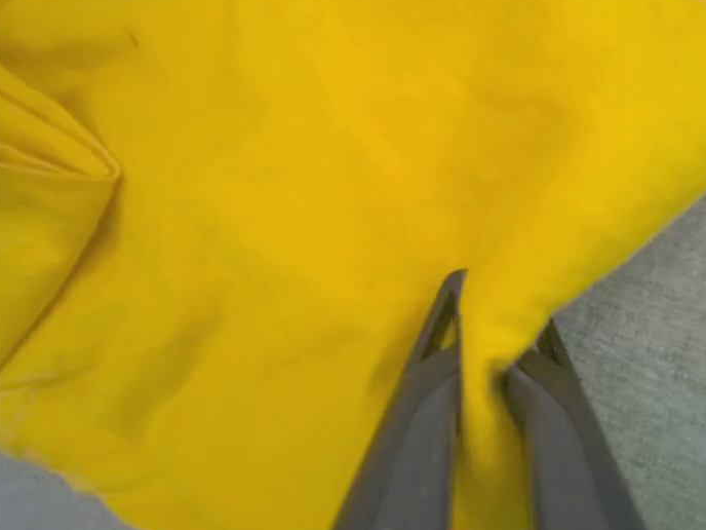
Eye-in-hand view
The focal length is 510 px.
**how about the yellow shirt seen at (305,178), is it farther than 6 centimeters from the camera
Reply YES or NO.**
YES

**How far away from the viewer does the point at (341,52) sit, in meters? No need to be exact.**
0.13 meters

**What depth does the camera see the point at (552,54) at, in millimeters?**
104 millimeters

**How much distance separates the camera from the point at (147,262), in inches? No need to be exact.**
6 inches

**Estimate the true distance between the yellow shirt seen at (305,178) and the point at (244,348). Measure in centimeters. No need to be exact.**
5 centimeters

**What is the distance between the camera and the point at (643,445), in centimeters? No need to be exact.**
9 centimeters

